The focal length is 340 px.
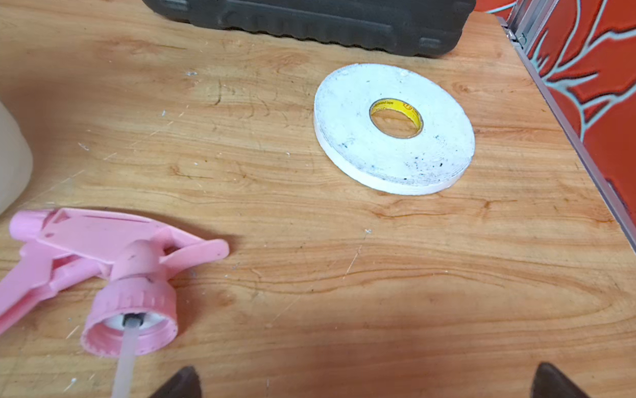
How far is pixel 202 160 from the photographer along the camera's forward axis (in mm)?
222

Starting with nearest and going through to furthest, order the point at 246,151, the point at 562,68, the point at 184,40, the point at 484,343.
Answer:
the point at 484,343
the point at 246,151
the point at 184,40
the point at 562,68

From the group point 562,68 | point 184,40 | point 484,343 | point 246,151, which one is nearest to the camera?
point 484,343

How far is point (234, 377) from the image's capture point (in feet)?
0.509

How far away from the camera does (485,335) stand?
171mm

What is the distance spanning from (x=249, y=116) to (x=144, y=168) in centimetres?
7.3

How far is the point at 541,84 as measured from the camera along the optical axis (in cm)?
34.4

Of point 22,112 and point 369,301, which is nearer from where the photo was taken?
point 369,301

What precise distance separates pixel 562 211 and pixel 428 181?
0.105 m

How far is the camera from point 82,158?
0.707 ft

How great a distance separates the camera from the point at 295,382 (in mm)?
155

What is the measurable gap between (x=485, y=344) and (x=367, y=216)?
9.1cm

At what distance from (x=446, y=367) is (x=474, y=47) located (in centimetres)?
30.6

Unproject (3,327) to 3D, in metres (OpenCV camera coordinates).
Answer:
(-0.117, 0.045, 0.151)

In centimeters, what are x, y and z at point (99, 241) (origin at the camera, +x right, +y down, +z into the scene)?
(-9.6, 1.8, 17.1)

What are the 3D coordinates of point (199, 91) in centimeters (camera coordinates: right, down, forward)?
(-8.2, -7.2, 25.8)

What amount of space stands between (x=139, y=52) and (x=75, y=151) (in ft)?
0.317

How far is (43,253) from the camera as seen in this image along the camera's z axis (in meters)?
0.166

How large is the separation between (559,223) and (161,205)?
0.828ft

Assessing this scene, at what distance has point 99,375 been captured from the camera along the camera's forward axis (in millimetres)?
154

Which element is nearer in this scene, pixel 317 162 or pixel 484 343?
pixel 484 343

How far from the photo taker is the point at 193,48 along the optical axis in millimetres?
285

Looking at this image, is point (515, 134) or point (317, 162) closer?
point (317, 162)
